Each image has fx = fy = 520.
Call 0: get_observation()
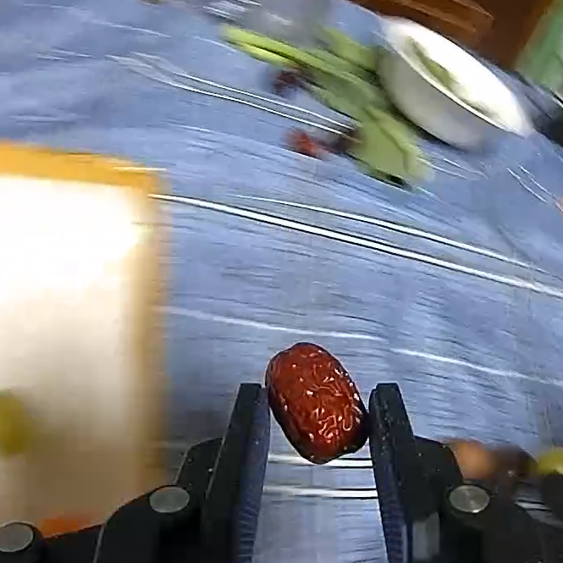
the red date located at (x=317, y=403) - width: 20 millimetres
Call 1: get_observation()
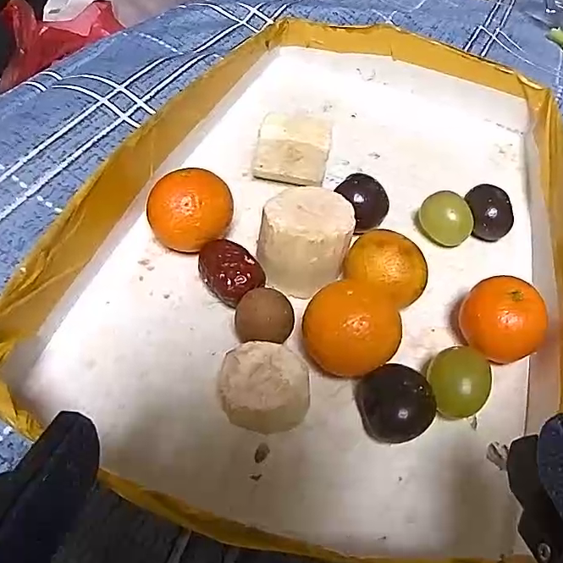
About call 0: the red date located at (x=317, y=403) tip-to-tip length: 29 millimetres
